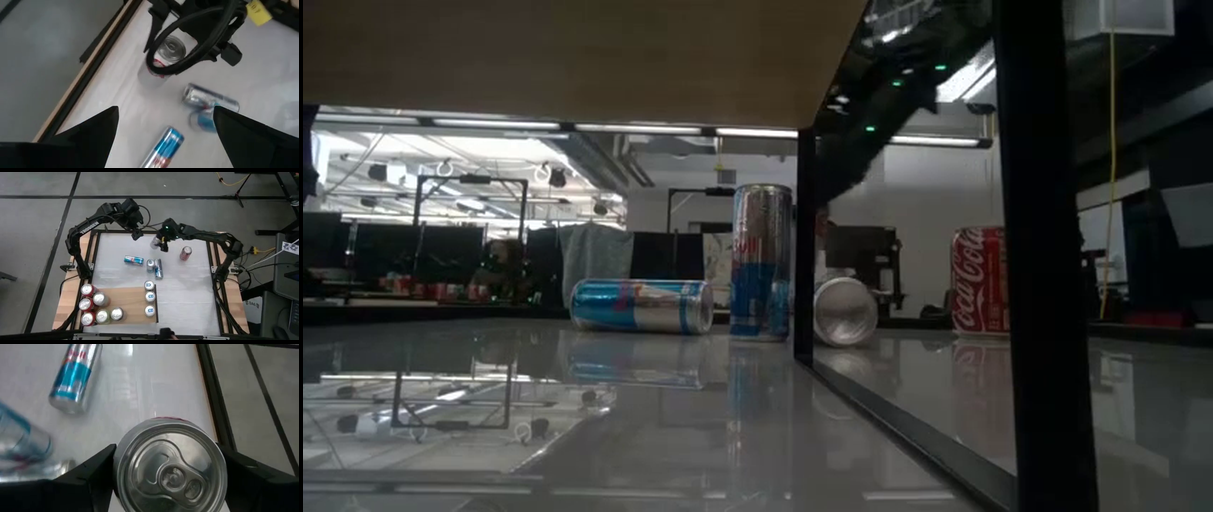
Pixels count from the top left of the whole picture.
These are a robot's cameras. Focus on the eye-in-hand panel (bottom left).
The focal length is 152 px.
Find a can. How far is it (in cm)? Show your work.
Location: (170, 466)
Endpoints: (113, 465), (225, 465)
Size in pixels = 225 - 113 = 112 px
True size: about 5.9 cm
Distance from the camera = focal length * true size / size in pixels = 152 * 5.9 / 112 = 8.0 cm
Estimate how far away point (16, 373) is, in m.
0.26
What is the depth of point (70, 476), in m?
0.06
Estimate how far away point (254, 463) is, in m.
0.08
